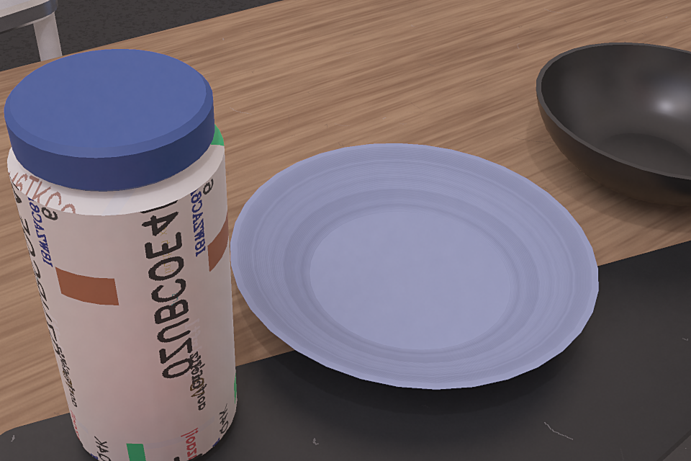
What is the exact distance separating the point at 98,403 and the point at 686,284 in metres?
0.293

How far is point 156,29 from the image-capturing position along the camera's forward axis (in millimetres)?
1974

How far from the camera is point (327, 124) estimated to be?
1.706 feet

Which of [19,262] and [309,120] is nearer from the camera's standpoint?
[19,262]

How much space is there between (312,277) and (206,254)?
143 millimetres

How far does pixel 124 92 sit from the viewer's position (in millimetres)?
248

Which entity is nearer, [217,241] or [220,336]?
[217,241]

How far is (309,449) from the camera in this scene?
33.4 cm

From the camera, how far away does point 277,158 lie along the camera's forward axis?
48.9 centimetres

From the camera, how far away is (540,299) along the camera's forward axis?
393 millimetres

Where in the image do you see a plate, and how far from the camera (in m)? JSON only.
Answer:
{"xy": [414, 266], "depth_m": 0.416}

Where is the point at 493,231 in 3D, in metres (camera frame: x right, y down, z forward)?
(0.078, 0.001, 0.435)

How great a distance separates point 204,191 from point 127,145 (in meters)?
0.031

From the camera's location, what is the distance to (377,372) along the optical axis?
34.0 centimetres

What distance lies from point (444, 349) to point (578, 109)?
0.733ft

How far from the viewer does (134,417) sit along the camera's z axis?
294 millimetres

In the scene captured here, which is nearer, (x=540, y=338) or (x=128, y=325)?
(x=128, y=325)

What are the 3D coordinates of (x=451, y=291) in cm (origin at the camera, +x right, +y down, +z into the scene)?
(5.2, 3.0, 40.3)
